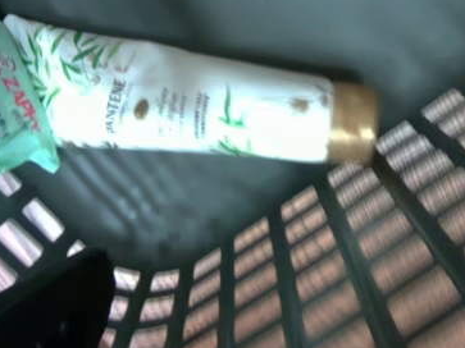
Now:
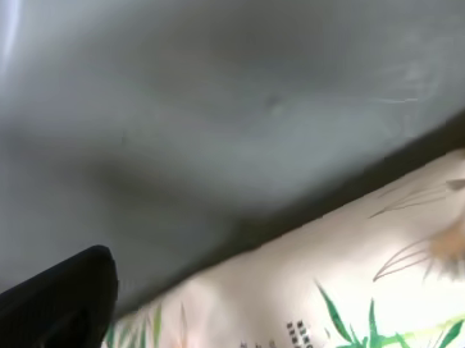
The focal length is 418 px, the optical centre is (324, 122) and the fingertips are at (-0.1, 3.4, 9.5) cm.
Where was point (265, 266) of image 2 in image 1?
[201, 63]
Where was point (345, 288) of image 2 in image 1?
[241, 95]
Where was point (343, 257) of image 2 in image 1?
[249, 83]
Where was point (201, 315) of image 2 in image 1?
[146, 61]
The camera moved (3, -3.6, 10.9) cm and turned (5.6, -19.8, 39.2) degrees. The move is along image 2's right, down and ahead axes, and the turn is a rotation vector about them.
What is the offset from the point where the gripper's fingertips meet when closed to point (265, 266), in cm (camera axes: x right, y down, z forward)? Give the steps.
Same point in image 1: (201, 63)
Lens distortion: small
Without the rotation = (201, 63) rotated by (-5.6, 19.8, -39.2) degrees = (343, 143)
Disparity in y = 143 - 266 = -123 px
Pixels from centre = 143 - 122 = 21 px
Depth = (focal length · move down - pixels from centre · move ahead) / disparity = (418 · (-3.6) - 21 · 10.9) / (-123) = (-1504.8 - 228.9) / (-123) = -1733.7 / (-123) = 14.1 cm
Right of the camera = (x - centre x) · depth / focal length = (265 - 324) · 14.1 / 418 = -2.0 cm
Down from the camera = (y - centre y) · depth / focal length = (266 - 122) · 14.1 / 418 = 4.9 cm
Offset = (right, down, depth) - fingertips = (-2.0, 4.9, 14.1) - (-0.1, 3.4, 9.5) = (-1.9, 1.5, 4.6) cm
If I closed now, would that point be between the fingertips? no
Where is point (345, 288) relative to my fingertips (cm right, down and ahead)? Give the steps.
Same point in image 1: (241, 95)
Lens distortion: small
Without the rotation = (241, 95) rotated by (-5.6, 19.8, -39.2) degrees = (391, 144)
Disparity in y = 144 - 288 = -144 px
Pixels from centre = 144 - 122 = 22 px
Depth = (focal length · move down - pixels from centre · move ahead) / disparity = (418 · (-3.6) - 22 · 10.9) / (-144) = (-1504.8 - 239.8) / (-144) = -1744.6 / (-144) = 12.1 cm
Right of the camera = (x - centre x) · depth / focal length = (345 - 324) · 12.1 / 418 = 0.6 cm
Down from the camera = (y - centre y) · depth / focal length = (288 - 122) · 12.1 / 418 = 4.8 cm
Offset = (right, down, depth) - fingertips = (0.6, 4.8, 12.1) - (-0.1, 3.4, 9.5) = (0.7, 1.4, 2.6) cm
If I closed now, would that point be between the fingertips? no
